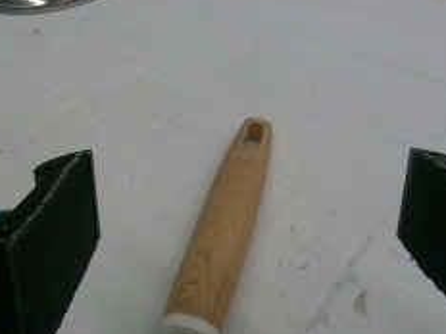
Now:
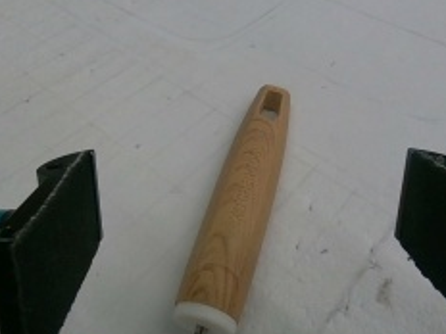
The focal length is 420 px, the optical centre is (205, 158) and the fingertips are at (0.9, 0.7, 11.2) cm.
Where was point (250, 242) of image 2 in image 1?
[232, 259]
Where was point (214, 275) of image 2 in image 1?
[197, 288]
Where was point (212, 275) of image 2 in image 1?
[195, 288]
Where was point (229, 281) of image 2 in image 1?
[212, 293]
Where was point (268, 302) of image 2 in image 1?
[251, 315]
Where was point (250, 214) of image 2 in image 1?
[232, 233]
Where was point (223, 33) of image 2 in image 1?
[212, 73]
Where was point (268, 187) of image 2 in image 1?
[249, 208]
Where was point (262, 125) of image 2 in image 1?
[244, 154]
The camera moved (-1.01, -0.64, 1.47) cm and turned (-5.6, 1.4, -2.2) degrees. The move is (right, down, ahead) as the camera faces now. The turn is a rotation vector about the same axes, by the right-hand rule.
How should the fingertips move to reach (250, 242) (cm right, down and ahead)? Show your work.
In image 1: (232, 259)
Lens distortion: small
Without the rotation = (232, 259) rotated by (5.6, -1.4, 2.2) degrees = (218, 217)
Disparity in x = 218 - 250 = -32 px
Pixels from centre = 218 - 205 = 13 px
Depth = (focal length * move right - pixels from centre * move ahead) / disparity = (420 * (-1.01) - 13 * 1.47) / (-32) = (-424.2 - 19.11) / (-32) = -443.31 / (-32) = 13.9 cm
Right of the camera = (x - centre x) * depth / focal length = (250 - 205) * 13.9 / 420 = 1.5 cm
Down from the camera = (y - centre y) * depth / focal length = (242 - 158) * 13.9 / 420 = 2.8 cm
Offset = (right, down, depth) - fingertips = (1.5, 2.8, 13.9) - (0.9, 0.7, 11.2) = (0.6, 2.1, 2.7) cm
Between the fingers? no
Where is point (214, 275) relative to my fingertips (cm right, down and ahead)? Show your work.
In image 1: (197, 288)
Lens distortion: small
Without the rotation = (197, 288) rotated by (5.6, -1.4, 2.2) degrees = (183, 244)
Disparity in x = 183 - 214 = -31 px
Pixels from centre = 183 - 205 = -22 px
Depth = (focal length * move right - pixels from centre * move ahead) / disparity = (420 * (-1.01) - (-22) * 1.47) / (-31) = (-424.2 - (-32.34)) / (-31) = -391.86 / (-31) = 12.6 cm
Right of the camera = (x - centre x) * depth / focal length = (214 - 205) * 12.6 / 420 = 0.3 cm
Down from the camera = (y - centre y) * depth / focal length = (275 - 158) * 12.6 / 420 = 3.5 cm
Offset = (right, down, depth) - fingertips = (0.3, 3.5, 12.6) - (0.9, 0.7, 11.2) = (-0.6, 2.8, 1.4) cm
Between the fingers? no
